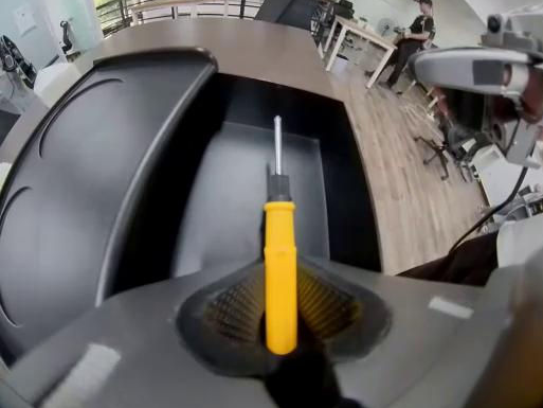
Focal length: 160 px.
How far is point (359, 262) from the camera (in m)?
0.088
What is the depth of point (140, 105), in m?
0.074
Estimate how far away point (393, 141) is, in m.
1.570
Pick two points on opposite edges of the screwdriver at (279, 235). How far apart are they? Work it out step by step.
Actual size ≈ 2.2 cm
Edge pixels: (264, 235), (294, 235)
Size in the image = 294 − 264 = 30 px
